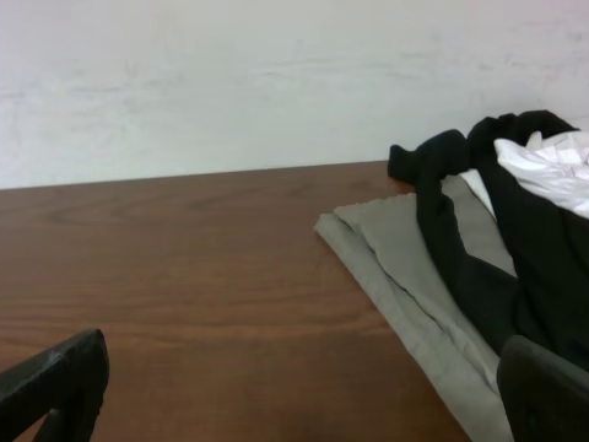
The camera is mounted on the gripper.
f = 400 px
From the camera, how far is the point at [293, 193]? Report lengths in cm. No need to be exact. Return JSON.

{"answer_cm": 54}

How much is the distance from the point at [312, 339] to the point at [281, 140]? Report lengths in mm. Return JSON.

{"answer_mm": 345}

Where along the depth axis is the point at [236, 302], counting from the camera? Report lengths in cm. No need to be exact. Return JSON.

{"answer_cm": 36}

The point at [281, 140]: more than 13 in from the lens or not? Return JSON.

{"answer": true}

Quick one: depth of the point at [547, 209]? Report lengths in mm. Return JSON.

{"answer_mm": 380}

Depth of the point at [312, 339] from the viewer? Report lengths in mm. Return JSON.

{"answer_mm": 316}

